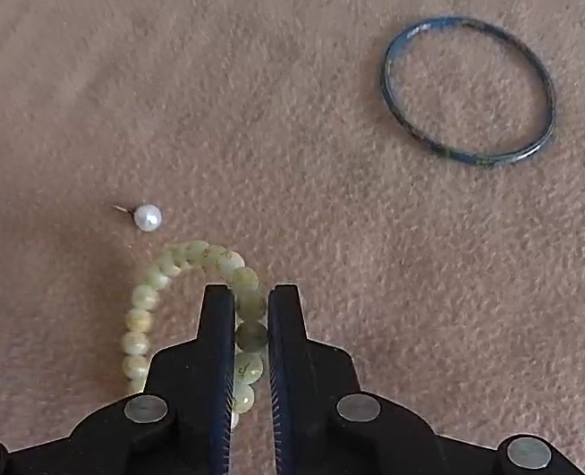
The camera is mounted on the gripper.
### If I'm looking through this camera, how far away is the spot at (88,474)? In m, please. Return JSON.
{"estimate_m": 0.067}

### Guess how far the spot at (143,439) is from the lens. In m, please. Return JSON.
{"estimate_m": 0.075}

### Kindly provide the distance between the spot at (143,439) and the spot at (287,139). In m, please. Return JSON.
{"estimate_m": 0.132}

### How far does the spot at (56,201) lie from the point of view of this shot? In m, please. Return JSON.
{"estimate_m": 0.181}

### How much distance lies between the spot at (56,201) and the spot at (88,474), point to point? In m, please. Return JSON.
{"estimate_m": 0.135}

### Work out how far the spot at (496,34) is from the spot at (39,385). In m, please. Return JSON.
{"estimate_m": 0.214}

